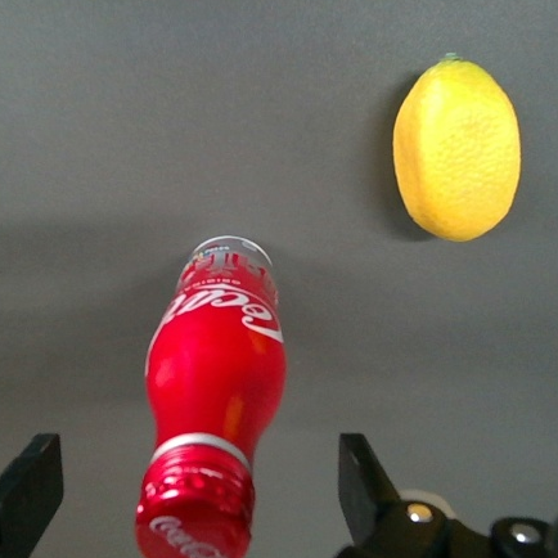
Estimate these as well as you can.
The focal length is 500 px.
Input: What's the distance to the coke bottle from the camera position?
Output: 136 mm
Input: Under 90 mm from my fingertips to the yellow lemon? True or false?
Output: false
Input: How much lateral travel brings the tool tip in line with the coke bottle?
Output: right by 6 mm
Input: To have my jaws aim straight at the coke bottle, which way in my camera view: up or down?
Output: up
